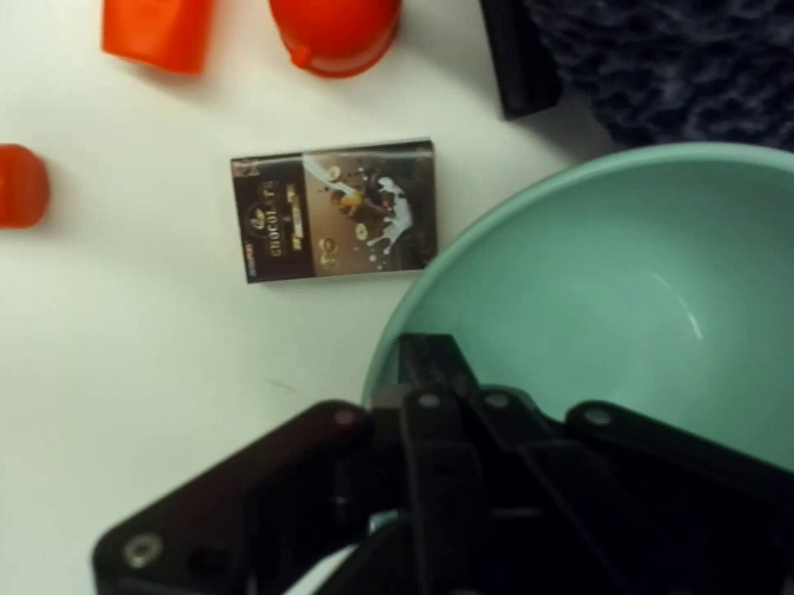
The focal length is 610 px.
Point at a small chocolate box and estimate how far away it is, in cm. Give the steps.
Location: (335, 211)
Edge pixels: (237, 222), (435, 203)
Span in pixels = √((435 − 237)² + (222 − 203)²) = 199 px
True span ≈ 7.4 cm
Distance = focal length × true span ÷ span in pixels = 610 × 7.4 ÷ 199 = 22.7 cm
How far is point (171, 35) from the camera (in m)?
0.20
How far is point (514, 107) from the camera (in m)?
0.22
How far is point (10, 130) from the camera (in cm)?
24.1
